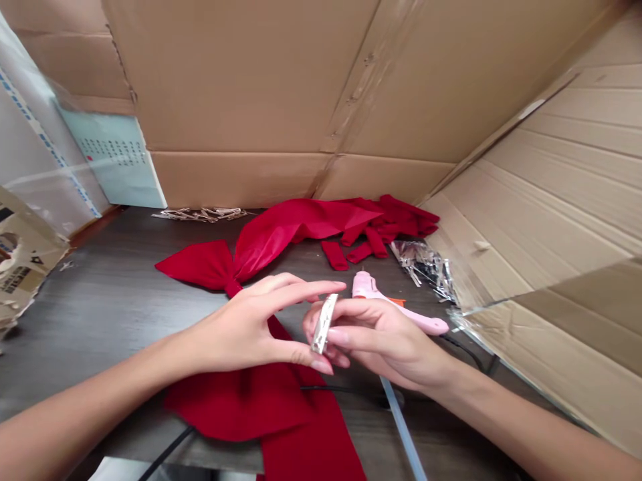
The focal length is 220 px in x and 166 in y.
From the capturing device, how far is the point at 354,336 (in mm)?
178

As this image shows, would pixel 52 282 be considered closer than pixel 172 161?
Yes

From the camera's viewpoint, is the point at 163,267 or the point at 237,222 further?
the point at 237,222

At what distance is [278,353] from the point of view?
0.163 metres

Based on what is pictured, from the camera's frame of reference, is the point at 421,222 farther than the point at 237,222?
Yes

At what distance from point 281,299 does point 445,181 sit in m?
0.548

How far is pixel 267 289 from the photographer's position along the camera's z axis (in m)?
0.181

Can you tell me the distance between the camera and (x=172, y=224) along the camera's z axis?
37.5cm

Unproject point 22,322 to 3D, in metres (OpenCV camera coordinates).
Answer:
(-0.347, 0.133, 0.153)

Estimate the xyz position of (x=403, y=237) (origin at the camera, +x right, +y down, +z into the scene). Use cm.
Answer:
(17.2, -0.8, 58.9)

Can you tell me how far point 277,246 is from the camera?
0.370 metres

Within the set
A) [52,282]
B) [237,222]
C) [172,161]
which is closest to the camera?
[52,282]

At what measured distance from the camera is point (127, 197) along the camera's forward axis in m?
0.376

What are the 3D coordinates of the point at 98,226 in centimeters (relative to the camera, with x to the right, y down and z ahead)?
(-45.0, -4.0, 32.6)

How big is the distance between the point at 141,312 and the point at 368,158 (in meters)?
0.547

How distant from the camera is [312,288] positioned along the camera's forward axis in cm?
18.4

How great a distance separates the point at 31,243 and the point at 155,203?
249 mm

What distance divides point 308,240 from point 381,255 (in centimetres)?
13.8

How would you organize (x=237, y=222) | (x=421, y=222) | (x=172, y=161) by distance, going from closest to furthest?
(x=172, y=161)
(x=237, y=222)
(x=421, y=222)

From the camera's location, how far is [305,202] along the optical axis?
44.5cm

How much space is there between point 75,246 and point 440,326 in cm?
57.3

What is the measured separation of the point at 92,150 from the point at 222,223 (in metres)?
0.308

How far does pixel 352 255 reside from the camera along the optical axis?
44.1cm
